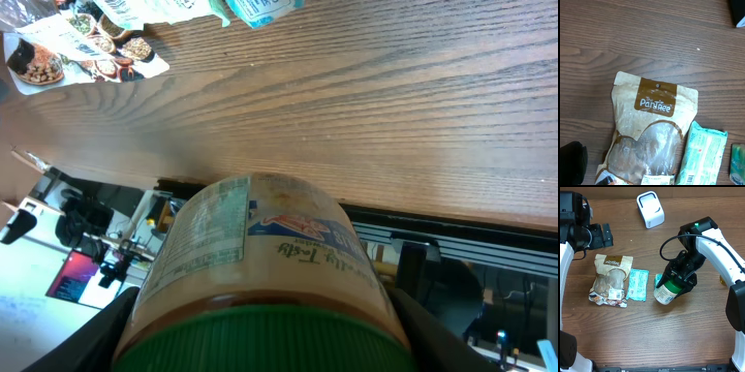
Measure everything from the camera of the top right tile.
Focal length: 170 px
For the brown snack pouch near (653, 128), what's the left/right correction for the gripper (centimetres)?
1.9 centimetres left or so.
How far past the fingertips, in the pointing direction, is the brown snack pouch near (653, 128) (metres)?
The brown snack pouch near (653, 128) is 0.157 metres ahead.
